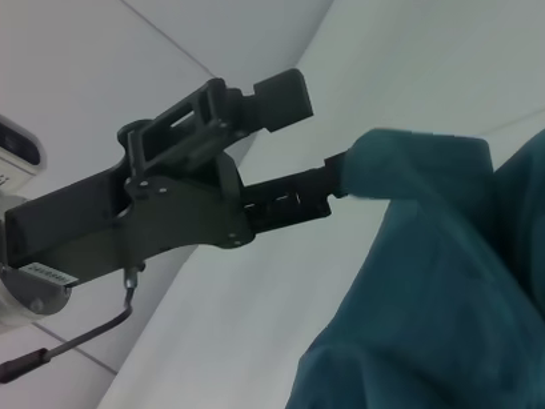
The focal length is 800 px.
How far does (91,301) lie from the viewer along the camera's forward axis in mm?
976

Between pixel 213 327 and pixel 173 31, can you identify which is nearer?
pixel 213 327

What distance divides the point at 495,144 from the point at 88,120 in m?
0.586

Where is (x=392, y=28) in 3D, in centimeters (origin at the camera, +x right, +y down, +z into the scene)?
(13.7, -20.2, 91.5)

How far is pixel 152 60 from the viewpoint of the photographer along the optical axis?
1048 mm

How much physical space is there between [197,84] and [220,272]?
31.3cm

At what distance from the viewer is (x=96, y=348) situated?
975 mm

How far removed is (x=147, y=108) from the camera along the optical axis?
3.402 ft

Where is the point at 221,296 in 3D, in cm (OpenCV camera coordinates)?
(-5.0, 9.2, 81.9)

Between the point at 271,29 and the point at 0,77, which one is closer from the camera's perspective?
the point at 0,77

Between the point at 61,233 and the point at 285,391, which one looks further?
the point at 285,391

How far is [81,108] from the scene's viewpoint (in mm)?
994

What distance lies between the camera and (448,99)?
66.4 centimetres

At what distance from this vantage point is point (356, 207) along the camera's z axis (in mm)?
682

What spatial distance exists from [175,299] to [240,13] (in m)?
0.417

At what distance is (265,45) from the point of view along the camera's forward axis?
1.138 metres

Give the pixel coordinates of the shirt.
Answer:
(539, 311)

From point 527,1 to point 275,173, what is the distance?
37.0cm
